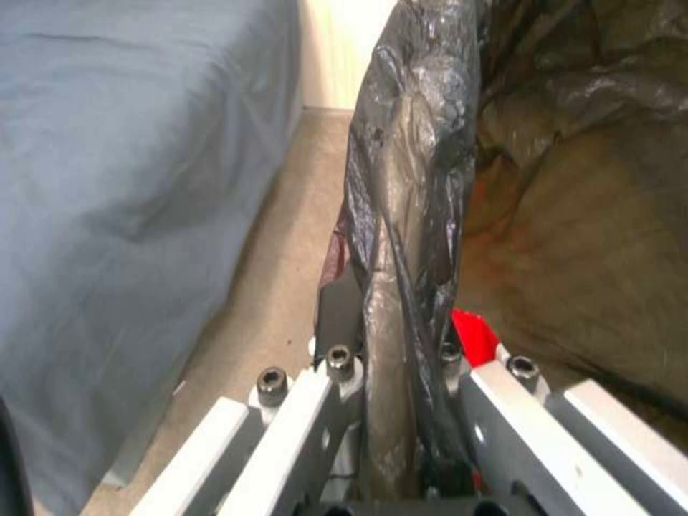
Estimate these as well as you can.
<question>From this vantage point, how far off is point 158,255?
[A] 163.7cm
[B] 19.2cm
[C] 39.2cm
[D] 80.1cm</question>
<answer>[C]</answer>
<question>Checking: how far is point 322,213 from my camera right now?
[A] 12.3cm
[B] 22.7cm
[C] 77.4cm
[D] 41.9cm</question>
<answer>[C]</answer>
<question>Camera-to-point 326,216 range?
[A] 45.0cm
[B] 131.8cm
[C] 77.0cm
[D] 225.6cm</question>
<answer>[C]</answer>
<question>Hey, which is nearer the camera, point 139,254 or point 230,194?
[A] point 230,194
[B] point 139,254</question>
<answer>[B]</answer>
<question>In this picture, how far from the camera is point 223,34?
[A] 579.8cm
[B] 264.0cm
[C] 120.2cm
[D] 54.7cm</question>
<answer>[D]</answer>
